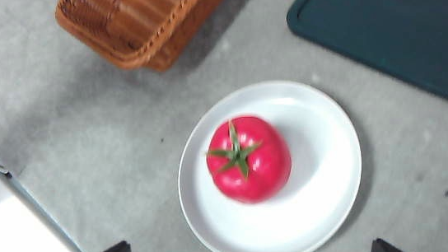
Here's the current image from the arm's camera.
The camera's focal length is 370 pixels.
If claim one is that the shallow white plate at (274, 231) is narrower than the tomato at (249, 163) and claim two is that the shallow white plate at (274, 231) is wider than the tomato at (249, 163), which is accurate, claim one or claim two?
claim two

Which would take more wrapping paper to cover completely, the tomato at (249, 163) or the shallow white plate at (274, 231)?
the shallow white plate

